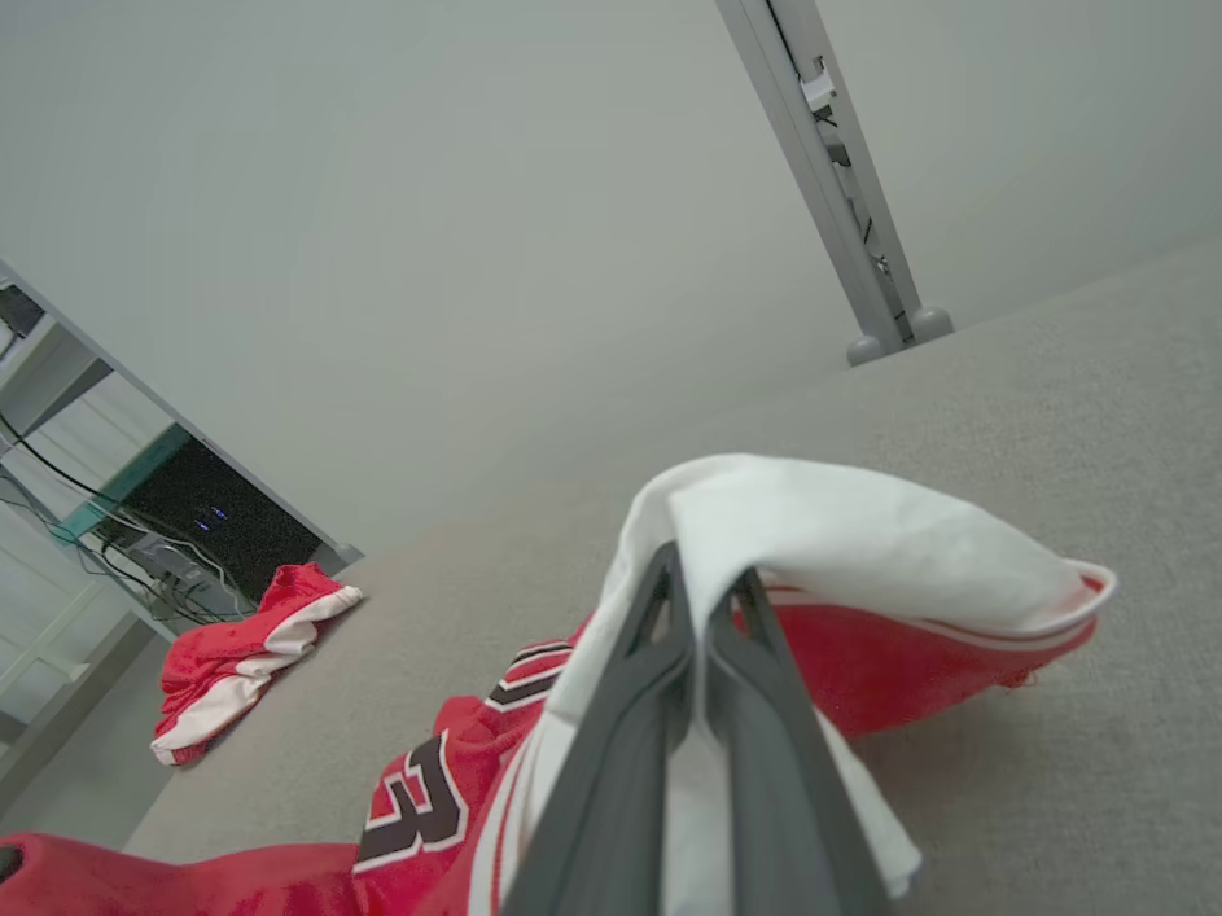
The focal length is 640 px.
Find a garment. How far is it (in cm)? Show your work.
Location: (222, 661)
Edges: (210, 625), (267, 684)
Apparent size = sqrt((267 - 210)**2 + (684 - 625)**2) = 82 px
Real size ~ 7.3 cm
Depth = focal length * real size / apparent size = 640 * 7.3 / 82 = 57.0 cm
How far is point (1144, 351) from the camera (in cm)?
30.2
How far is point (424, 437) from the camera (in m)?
0.915
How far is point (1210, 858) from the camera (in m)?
0.160
